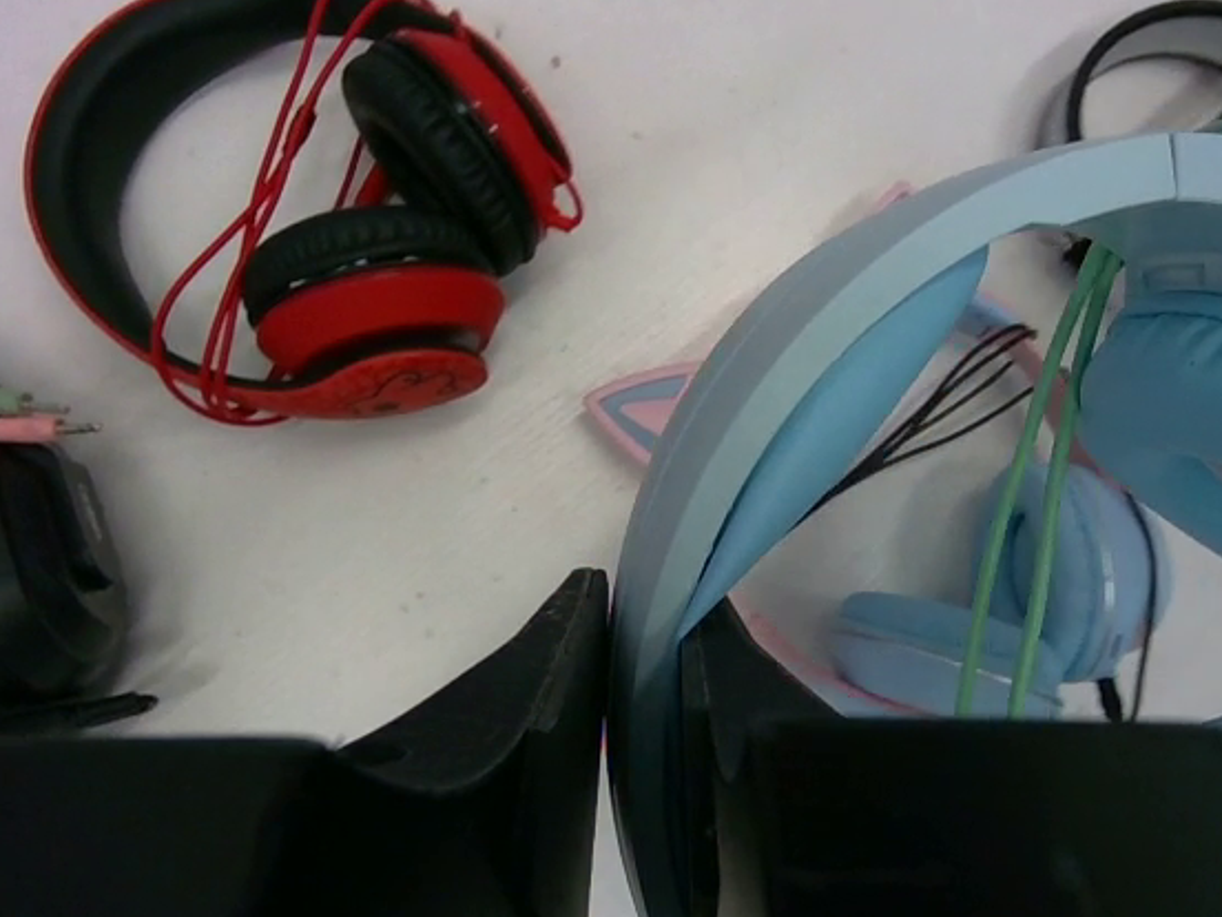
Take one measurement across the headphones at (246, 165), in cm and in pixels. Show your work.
Real span ≈ 17.9 cm
Opposite edges: (67, 59), (499, 315)
Span in the image = √((499 - 67)² + (315 - 59)²) = 502 px
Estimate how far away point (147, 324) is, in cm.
30.5
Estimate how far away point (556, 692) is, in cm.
9.2
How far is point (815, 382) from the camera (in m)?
0.112
